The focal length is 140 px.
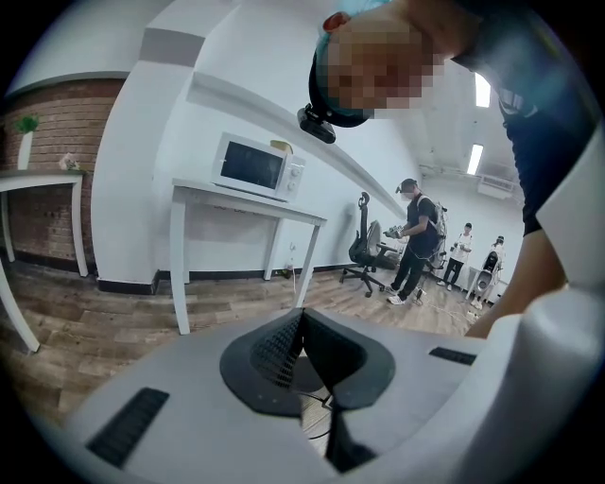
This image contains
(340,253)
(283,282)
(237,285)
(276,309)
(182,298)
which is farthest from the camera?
(340,253)

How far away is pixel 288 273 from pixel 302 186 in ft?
3.116

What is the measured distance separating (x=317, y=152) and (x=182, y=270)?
1508 mm

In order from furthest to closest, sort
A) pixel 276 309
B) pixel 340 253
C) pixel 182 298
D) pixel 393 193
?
pixel 393 193 > pixel 340 253 > pixel 276 309 > pixel 182 298

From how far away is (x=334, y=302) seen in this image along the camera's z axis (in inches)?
51.55

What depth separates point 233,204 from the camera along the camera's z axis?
0.522 metres

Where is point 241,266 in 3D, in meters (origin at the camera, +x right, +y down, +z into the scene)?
(-0.566, 0.224, 1.236)

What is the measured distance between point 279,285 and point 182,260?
100.3cm

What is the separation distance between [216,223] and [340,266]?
1.905m

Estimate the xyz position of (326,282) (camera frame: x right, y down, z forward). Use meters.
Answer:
(0.291, 0.507, 1.730)

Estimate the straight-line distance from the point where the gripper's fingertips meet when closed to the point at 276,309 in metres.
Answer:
1.048

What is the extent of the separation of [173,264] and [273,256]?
942mm

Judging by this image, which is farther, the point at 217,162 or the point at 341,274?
the point at 341,274

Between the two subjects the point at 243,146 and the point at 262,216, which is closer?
the point at 243,146

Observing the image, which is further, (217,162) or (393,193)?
(393,193)

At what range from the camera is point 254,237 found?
4.047 feet

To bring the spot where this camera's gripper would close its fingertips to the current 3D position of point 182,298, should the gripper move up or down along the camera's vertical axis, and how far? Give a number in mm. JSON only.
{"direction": "down", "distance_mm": 207}

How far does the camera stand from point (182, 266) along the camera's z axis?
48.1 cm

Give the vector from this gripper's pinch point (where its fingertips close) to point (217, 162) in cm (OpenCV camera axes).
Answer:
(-38.7, -40.8, 42.0)

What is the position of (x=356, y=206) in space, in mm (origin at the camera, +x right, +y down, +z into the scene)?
(821, -541, 2077)

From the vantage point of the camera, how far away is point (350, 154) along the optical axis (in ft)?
4.811

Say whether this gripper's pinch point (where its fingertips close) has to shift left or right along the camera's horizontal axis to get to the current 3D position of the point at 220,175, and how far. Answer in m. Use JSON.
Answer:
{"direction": "left", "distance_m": 0.378}

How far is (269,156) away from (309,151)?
2.822ft

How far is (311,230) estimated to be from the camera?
1639 millimetres

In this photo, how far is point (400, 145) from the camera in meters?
2.283

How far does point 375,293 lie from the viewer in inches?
68.28

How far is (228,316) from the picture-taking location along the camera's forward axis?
807 mm
